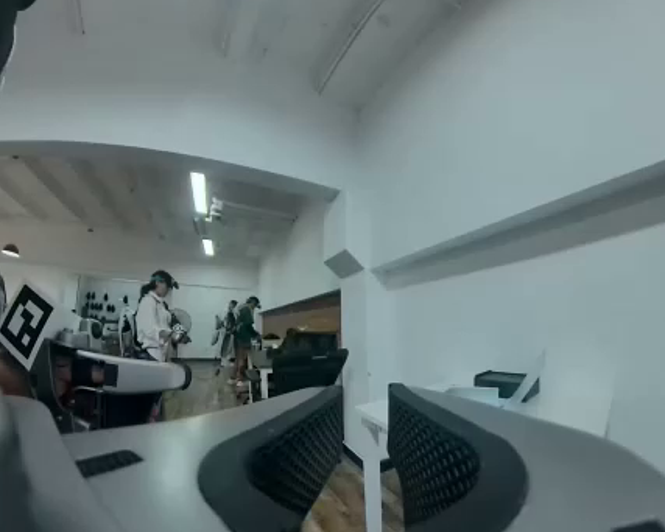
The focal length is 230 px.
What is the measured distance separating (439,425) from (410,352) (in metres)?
1.521

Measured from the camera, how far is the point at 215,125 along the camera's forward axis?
61.15 inches

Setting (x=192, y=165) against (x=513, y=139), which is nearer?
(x=513, y=139)

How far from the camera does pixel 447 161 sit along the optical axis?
1.091 m

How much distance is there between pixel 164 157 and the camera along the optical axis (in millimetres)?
1455

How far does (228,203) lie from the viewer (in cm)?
343.2

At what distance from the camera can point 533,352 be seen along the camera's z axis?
740mm

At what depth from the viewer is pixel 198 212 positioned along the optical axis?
374.5cm

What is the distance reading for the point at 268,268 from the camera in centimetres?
576.0

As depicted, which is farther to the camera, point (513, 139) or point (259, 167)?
point (259, 167)

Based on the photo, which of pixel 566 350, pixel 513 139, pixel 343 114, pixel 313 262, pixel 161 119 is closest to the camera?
pixel 566 350

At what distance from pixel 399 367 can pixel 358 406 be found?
0.709 metres

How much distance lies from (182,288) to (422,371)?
21.899 ft

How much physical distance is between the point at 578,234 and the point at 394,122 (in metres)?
1.428

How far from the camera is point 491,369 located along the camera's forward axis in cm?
90.5

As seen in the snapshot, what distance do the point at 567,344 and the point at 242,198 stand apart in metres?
4.392

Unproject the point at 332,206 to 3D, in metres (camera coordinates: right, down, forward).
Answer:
(-0.005, -0.510, 1.975)

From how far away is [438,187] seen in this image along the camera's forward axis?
1143mm

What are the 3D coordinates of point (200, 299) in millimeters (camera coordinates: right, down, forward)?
(-3667, 907, 6151)

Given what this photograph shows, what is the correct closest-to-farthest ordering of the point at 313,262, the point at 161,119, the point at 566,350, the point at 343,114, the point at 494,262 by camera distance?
the point at 566,350
the point at 494,262
the point at 161,119
the point at 343,114
the point at 313,262

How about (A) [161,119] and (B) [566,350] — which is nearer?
(B) [566,350]

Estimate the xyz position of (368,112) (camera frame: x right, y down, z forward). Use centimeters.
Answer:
(30.3, -143.0, 195.1)

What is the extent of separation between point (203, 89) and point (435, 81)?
1759 millimetres
